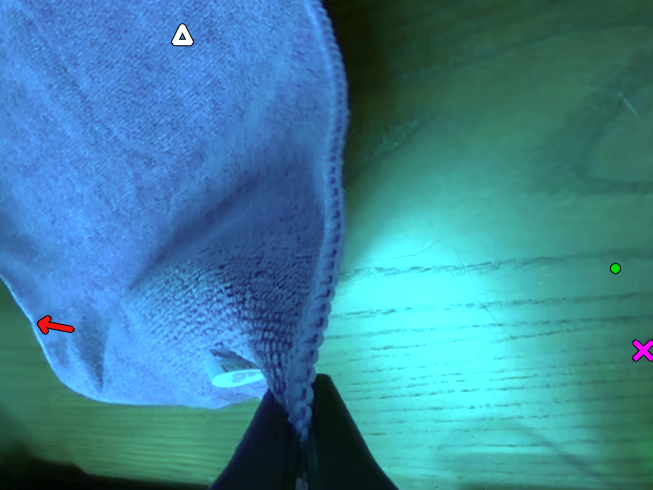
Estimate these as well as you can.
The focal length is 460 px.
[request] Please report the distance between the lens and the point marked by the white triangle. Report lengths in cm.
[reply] 18.6
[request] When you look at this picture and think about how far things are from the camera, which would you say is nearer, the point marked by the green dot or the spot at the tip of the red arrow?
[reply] point marked by the green dot
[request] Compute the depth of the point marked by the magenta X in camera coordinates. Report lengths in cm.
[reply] 18.5
